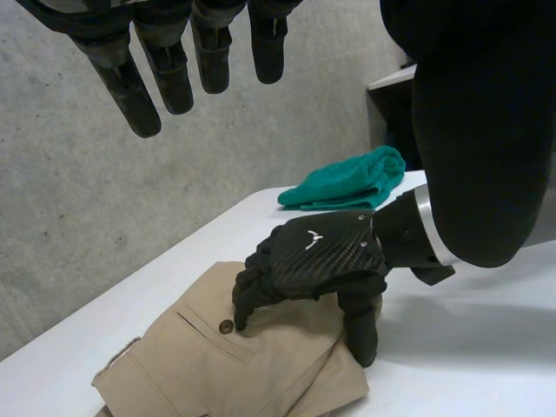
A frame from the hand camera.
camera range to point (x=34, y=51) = 59 cm
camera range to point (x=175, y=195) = 81 cm
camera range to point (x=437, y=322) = 33 cm
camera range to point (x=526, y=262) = 37 cm
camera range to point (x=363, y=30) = 168 cm
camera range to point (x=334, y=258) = 27 cm
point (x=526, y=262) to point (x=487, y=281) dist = 5 cm
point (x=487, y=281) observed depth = 36 cm
